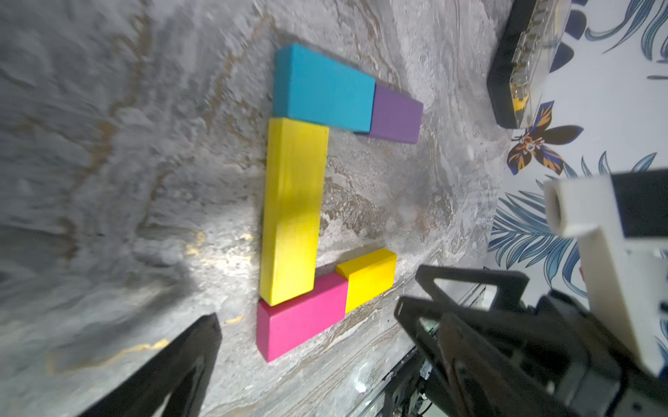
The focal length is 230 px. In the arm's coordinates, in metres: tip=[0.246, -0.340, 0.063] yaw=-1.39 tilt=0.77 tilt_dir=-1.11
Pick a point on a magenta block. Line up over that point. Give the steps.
Magenta block: at (291, 322)
Where the gripper would land: (280, 286)
Gap right in the image ≈ 0.005 m
Gap up in the image ≈ -0.024 m
Image right, in the arm's axes = (cos(yaw), sin(yaw)) = (cos(-1.39), sin(-1.39)) = (0.180, -0.984)
Image up, in the arm's axes = (-sin(yaw), cos(yaw)) = (0.984, 0.180)
Move = gap right · image right + gap up · image up = 0.005 · (0.180, -0.984) + (-0.024) · (0.984, 0.180) = (-0.023, -0.009) m
Goal = tip + move = (0.246, -0.340) + (-0.023, -0.009) = (0.223, -0.349) m
Distance to move = √((-0.023)² + (-0.009)²) = 0.025 m
Lined up already (within 0.02 m)? 0.025 ≥ 0.02, so no
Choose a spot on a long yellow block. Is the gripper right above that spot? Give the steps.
Long yellow block: at (297, 139)
Where the gripper would land: (280, 286)
Gap right in the image ≈ 0.014 m
Gap up in the image ≈ 0.070 m
Image right, in the arm's axes = (cos(yaw), sin(yaw)) = (cos(-1.39), sin(-1.39)) = (0.180, -0.984)
Image up, in the arm's axes = (-sin(yaw), cos(yaw)) = (0.984, 0.180)
Move = gap right · image right + gap up · image up = 0.014 · (0.180, -0.984) + 0.070 · (0.984, 0.180) = (0.071, -0.001) m
Goal = tip + move = (0.246, -0.340) + (0.071, -0.001) = (0.317, -0.341) m
Distance to move = √(0.071² + (-0.001)²) = 0.071 m
Lined up (within 0.02 m)? 0.071 ≥ 0.02, so no
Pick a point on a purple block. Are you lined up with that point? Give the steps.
Purple block: at (397, 110)
Where the gripper would land: (280, 286)
Gap right in the image ≈ 0.095 m
Gap up in the image ≈ 0.084 m
Image right, in the arm's axes = (cos(yaw), sin(yaw)) = (cos(-1.39), sin(-1.39)) = (0.180, -0.984)
Image up, in the arm's axes = (-sin(yaw), cos(yaw)) = (0.984, 0.180)
Move = gap right · image right + gap up · image up = 0.095 · (0.180, -0.984) + 0.084 · (0.984, 0.180) = (0.100, -0.078) m
Goal = tip + move = (0.246, -0.340) + (0.100, -0.078) = (0.346, -0.418) m
Distance to move = √(0.100² + (-0.078)²) = 0.127 m
Lined up (within 0.02 m)? 0.127 ≥ 0.02, so no
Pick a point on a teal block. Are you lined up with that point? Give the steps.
Teal block: at (323, 93)
Where the gripper would land: (280, 286)
Gap right in the image ≈ 0.030 m
Gap up in the image ≈ 0.090 m
Image right, in the arm's axes = (cos(yaw), sin(yaw)) = (cos(-1.39), sin(-1.39)) = (0.180, -0.984)
Image up, in the arm's axes = (-sin(yaw), cos(yaw)) = (0.984, 0.180)
Move = gap right · image right + gap up · image up = 0.030 · (0.180, -0.984) + 0.090 · (0.984, 0.180) = (0.094, -0.013) m
Goal = tip + move = (0.246, -0.340) + (0.094, -0.013) = (0.340, -0.353) m
Distance to move = √(0.094² + (-0.013)²) = 0.095 m
Lined up (within 0.02 m)? 0.095 ≥ 0.02, so no
